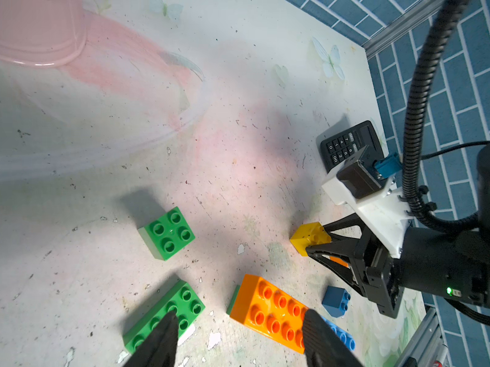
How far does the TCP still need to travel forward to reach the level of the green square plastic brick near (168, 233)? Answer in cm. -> about 7.8 centimetres
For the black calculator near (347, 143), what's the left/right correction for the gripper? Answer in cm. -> 20.8 centimetres right
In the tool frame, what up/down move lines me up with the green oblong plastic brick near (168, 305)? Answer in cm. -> 7.3 centimetres down
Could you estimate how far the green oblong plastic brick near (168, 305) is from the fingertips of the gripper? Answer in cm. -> about 11.3 centimetres
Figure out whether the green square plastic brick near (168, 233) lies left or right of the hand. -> left
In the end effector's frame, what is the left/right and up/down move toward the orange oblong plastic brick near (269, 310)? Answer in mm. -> 20 millimetres right; 44 millimetres down
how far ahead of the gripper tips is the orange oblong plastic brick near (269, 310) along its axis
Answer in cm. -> about 3.3 centimetres
